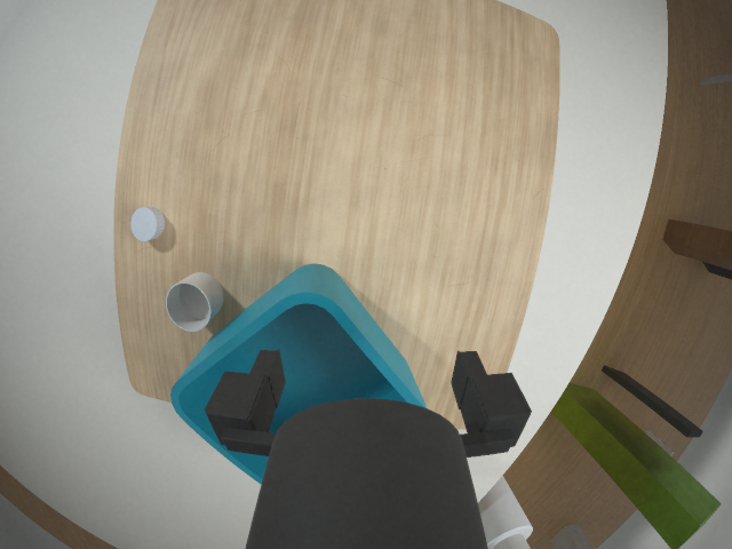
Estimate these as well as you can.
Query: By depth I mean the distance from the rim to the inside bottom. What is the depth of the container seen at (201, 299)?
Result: 2.1 centimeters
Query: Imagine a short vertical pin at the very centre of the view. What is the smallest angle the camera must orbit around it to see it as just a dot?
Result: 15 degrees
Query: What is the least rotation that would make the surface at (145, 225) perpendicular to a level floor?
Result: 90 degrees
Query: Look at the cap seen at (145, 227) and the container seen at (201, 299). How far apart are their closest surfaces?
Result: 4.0 centimeters
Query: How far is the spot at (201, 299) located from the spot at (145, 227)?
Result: 7.0 centimeters
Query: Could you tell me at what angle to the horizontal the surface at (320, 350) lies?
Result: 0 degrees
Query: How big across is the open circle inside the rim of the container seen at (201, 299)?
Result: 3.4 centimeters
